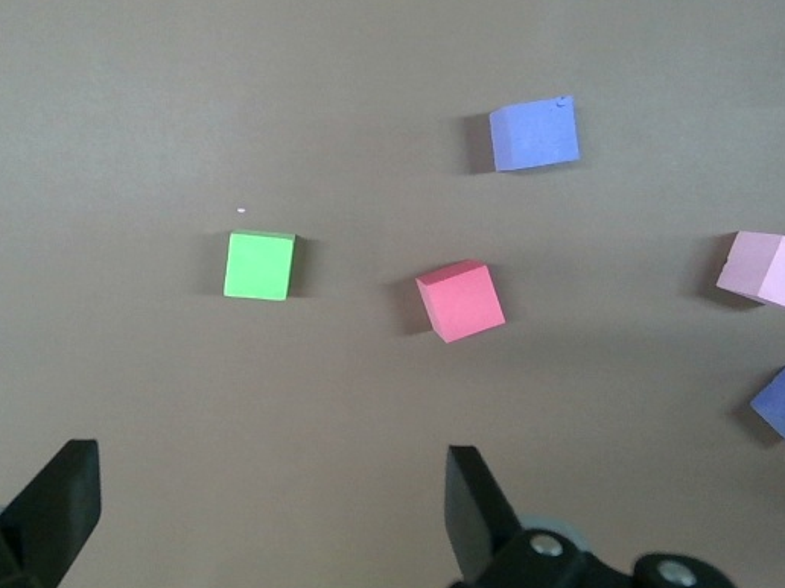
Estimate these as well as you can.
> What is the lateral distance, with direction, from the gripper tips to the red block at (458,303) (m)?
0.151 meters to the right, approximately.
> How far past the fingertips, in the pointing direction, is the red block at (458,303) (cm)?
Roughly 39.7 centimeters.
